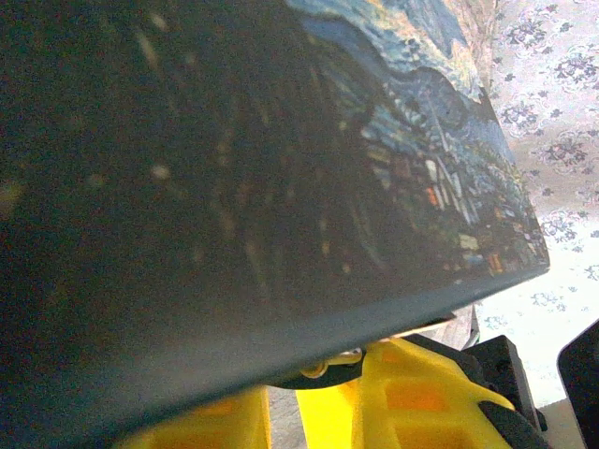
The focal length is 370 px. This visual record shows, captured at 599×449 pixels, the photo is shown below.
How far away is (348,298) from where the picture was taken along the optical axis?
5.9 centimetres

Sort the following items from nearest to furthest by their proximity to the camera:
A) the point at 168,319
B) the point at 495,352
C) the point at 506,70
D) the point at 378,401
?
the point at 168,319
the point at 378,401
the point at 495,352
the point at 506,70

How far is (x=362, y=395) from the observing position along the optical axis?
0.214 feet

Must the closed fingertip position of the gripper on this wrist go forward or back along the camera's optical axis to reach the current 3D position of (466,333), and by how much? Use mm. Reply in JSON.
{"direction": "forward", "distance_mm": 505}

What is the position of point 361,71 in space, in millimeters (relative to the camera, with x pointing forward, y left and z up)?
(80, -13, 34)

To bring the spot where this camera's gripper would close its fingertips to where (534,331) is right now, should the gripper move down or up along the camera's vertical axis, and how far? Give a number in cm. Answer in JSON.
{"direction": "down", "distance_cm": 13.9}

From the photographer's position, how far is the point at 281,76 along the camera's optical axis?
6.2cm

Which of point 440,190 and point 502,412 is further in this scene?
point 440,190

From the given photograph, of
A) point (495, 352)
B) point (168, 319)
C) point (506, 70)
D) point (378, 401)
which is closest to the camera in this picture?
point (168, 319)

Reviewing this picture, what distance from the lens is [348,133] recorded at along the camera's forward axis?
0.233 ft

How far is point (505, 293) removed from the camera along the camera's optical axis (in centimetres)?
61.2

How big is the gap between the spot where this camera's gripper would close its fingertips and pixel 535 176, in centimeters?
59.8

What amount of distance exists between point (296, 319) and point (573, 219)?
0.632 m

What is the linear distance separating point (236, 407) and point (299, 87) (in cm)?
5.6

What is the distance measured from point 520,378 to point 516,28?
0.573 m

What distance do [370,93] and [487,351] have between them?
14.5cm

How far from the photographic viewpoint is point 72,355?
0.117 ft

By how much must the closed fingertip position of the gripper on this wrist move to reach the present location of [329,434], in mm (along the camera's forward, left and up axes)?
(21, -7, -30)

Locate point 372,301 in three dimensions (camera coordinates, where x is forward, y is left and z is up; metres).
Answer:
(0.063, -0.012, -0.013)

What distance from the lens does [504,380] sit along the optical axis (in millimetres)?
157

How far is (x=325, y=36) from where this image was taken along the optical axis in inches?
2.91

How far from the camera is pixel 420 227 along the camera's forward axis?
0.080 meters

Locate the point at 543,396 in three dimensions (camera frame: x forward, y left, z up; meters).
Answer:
(0.600, -0.396, -0.283)

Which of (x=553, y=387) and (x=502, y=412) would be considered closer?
(x=502, y=412)

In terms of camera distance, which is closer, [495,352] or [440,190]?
[440,190]

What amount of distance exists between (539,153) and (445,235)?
579mm

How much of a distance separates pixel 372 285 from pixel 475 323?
0.671 meters
